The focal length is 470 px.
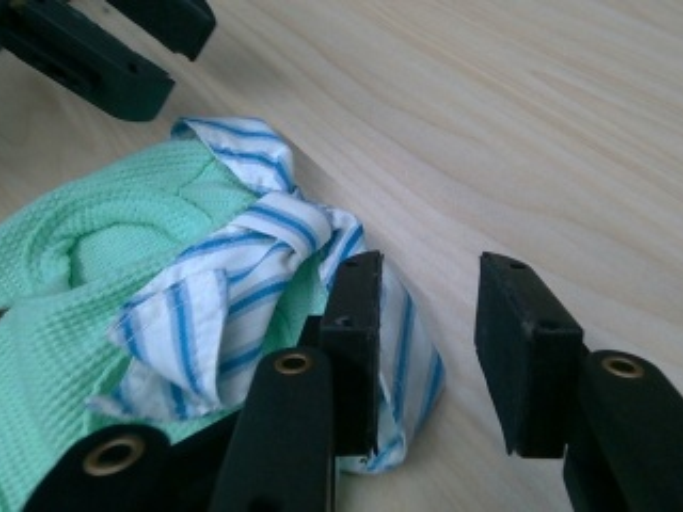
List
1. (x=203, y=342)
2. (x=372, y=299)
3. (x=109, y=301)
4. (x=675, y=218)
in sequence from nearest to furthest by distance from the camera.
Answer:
(x=372, y=299)
(x=203, y=342)
(x=109, y=301)
(x=675, y=218)

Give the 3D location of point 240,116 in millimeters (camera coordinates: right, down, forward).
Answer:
(-45, -63, 214)

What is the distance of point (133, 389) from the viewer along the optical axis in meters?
0.103

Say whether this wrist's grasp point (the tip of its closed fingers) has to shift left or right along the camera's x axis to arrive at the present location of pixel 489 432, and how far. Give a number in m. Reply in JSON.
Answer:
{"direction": "right", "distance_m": 0.024}

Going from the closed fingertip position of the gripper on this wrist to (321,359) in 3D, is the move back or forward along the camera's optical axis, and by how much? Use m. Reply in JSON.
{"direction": "back", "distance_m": 0.042}

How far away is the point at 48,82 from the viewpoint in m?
0.250

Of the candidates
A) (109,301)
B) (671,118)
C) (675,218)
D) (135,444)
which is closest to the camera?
(135,444)

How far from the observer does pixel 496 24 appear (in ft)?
0.715

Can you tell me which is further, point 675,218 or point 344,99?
point 344,99

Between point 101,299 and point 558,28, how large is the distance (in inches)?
8.62

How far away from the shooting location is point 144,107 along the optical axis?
6.82 inches

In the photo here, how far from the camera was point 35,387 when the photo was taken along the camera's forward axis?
4.28 inches

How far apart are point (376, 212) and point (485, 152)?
0.051 m

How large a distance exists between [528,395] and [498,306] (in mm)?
19

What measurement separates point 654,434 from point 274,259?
8.3 cm

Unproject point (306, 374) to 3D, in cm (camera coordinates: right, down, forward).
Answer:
(-0.5, 1.7, 6.6)

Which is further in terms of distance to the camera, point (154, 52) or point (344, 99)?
point (154, 52)

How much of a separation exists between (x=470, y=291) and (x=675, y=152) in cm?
9.9

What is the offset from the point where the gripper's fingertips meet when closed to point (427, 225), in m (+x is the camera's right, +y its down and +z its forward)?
(0.013, -0.018, 0.058)

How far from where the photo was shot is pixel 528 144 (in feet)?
0.589

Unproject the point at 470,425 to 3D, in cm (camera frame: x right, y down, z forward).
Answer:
(3.8, 5.0, 13.4)

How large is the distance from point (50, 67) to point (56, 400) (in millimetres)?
113

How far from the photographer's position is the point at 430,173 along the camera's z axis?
0.181 metres

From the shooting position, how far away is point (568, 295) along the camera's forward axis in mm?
147

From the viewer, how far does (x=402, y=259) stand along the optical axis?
16.4 cm

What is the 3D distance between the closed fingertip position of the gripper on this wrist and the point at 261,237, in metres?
0.041

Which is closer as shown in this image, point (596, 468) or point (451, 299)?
point (596, 468)
